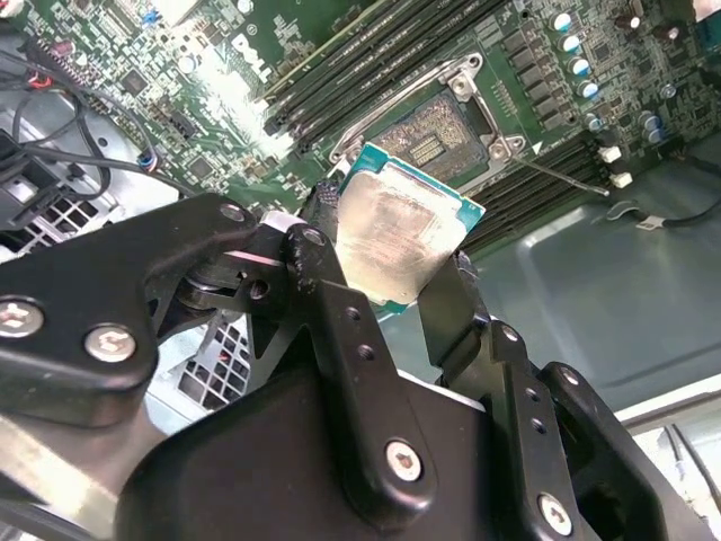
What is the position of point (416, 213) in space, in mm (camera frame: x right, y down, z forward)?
(18, -17, 141)

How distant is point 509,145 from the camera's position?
0.27 m

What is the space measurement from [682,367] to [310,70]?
0.23 metres

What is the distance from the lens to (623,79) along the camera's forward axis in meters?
0.24

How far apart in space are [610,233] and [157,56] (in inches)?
11.03

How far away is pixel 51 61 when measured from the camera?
0.24 m

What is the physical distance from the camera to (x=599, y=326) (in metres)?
0.23

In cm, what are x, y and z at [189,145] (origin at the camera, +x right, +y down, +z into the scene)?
(-10.3, -7.5, 27.3)

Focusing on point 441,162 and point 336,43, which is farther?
point 441,162

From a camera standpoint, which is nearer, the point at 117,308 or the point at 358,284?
the point at 117,308

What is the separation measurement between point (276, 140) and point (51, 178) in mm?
121

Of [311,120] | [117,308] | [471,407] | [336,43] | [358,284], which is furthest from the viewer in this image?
[311,120]

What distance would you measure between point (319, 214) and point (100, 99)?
8.10 inches

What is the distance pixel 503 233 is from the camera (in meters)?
0.30

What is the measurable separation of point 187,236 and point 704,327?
21.6cm

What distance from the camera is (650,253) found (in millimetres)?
239

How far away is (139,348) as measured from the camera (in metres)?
0.06

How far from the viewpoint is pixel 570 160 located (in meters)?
0.27

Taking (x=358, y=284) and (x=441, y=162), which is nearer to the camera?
(x=358, y=284)

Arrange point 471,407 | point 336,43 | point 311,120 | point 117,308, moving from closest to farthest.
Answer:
point 117,308
point 471,407
point 336,43
point 311,120

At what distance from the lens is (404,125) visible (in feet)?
0.85

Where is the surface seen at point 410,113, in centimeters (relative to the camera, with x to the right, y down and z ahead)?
(3.0, -8.9, 25.6)

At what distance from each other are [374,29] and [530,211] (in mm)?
148
